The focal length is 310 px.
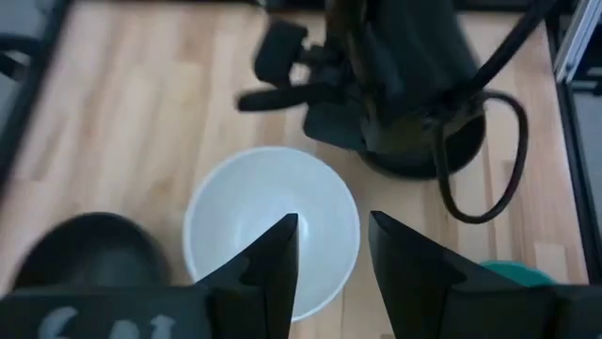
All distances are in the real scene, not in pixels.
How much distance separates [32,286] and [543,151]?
0.602m

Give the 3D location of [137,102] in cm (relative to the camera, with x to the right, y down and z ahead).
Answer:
(-23.6, -10.0, 42.9)

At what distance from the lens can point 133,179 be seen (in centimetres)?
39.6

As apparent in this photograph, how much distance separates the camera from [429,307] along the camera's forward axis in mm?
64

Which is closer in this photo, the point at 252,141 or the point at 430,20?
the point at 430,20

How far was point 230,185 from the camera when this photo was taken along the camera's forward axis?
0.292 metres

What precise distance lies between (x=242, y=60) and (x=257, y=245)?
41.4 cm

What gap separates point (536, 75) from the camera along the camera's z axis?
0.416 m

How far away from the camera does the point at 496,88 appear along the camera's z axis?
413 millimetres

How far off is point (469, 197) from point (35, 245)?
480 millimetres

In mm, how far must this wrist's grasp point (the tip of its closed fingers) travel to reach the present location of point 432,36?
96

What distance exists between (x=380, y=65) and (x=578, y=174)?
0.381m

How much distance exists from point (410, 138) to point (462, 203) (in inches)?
9.18

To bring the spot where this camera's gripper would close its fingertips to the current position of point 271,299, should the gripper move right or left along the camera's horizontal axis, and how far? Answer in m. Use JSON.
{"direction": "left", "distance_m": 0.017}

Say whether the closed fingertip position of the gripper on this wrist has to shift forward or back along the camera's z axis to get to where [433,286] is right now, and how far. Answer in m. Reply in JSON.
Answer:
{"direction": "back", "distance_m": 0.047}

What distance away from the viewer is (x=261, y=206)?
1.040ft

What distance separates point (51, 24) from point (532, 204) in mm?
717

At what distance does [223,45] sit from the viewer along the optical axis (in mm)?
451

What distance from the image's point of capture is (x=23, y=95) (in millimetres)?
428

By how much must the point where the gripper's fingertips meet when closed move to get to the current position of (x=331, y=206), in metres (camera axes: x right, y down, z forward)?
(0.016, 0.014, 0.184)

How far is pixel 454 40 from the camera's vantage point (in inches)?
5.25

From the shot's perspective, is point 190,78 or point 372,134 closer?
point 372,134

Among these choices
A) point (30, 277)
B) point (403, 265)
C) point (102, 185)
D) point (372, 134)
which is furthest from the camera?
point (102, 185)

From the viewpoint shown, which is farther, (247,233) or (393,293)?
(247,233)

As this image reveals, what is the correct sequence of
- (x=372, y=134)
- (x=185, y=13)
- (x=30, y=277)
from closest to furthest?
(x=372, y=134) < (x=30, y=277) < (x=185, y=13)

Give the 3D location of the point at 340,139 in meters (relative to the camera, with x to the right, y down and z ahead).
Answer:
(0.028, -0.026, 0.240)

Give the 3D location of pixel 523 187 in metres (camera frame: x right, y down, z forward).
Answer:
(0.271, 0.019, 0.373)
